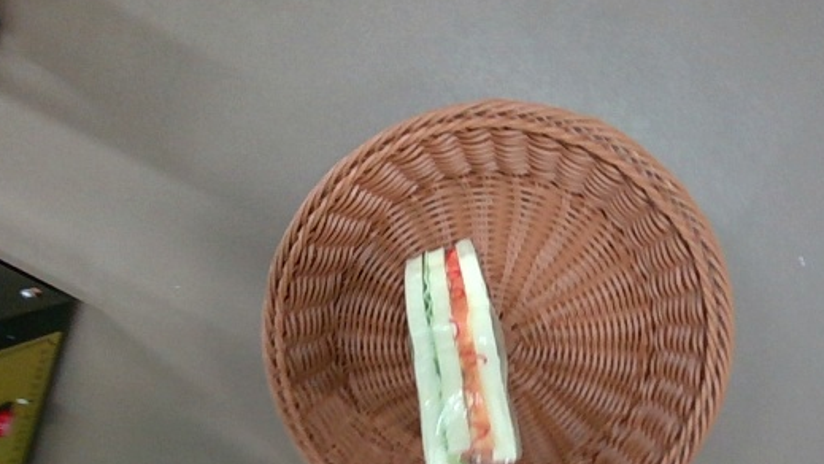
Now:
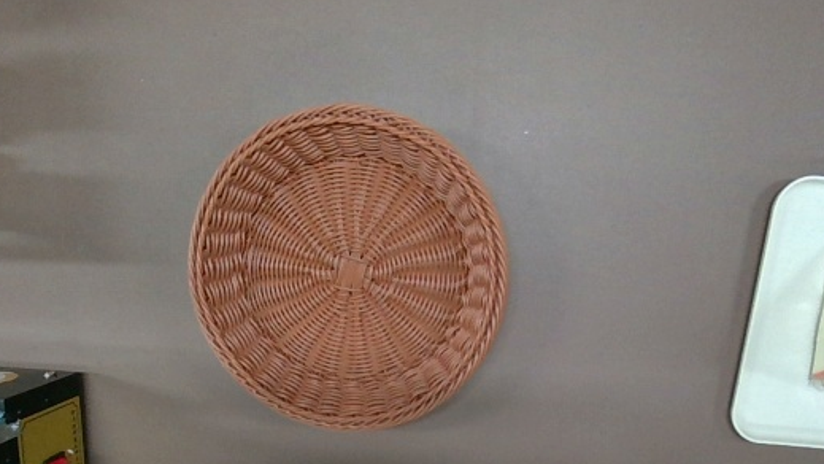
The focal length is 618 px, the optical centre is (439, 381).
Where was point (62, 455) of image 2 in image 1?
[8, 407]
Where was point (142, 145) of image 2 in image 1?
[281, 37]
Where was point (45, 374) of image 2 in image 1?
[25, 290]
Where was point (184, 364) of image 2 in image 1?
[217, 348]
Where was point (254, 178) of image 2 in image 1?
[423, 164]
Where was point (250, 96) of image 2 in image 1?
[462, 38]
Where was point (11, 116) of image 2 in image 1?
out of view
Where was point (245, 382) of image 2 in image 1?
[290, 423]
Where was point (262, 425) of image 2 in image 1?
[285, 462]
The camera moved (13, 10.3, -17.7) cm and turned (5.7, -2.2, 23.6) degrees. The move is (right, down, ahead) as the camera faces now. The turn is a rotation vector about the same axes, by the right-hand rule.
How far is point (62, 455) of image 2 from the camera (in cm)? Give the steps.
Match in image 1: (8, 407)
Lens distortion: small
Without the rotation = (8, 407) rotated by (-5.7, 2.2, -23.6) degrees = (91, 632)
Shift in y = 632 - 455 = 177 px
Pixels from centre = 632 - 381 = 251 px
Depth = (focal length · move down - pixels from centre · move ahead) / shift = (618 · 10.3 - 251 · (-17.7)) / 177 = (6365.4 - (-4442.7)) / 177 = 10808.1 / 177 = 61.1 cm
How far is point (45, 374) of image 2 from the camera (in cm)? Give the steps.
Match in image 1: (25, 290)
Lens distortion: small
Without the rotation = (25, 290) rotated by (-5.7, 2.2, -23.6) degrees = (67, 516)
Shift in y = 516 - 374 = 142 px
Pixels from centre = 516 - 381 = 135 px
Depth = (focal length · move down - pixels from centre · move ahead) / shift = (618 · 10.3 - 135 · (-17.7)) / 142 = (6365.4 - (-2389.5)) / 142 = 8754.9 / 142 = 61.7 cm
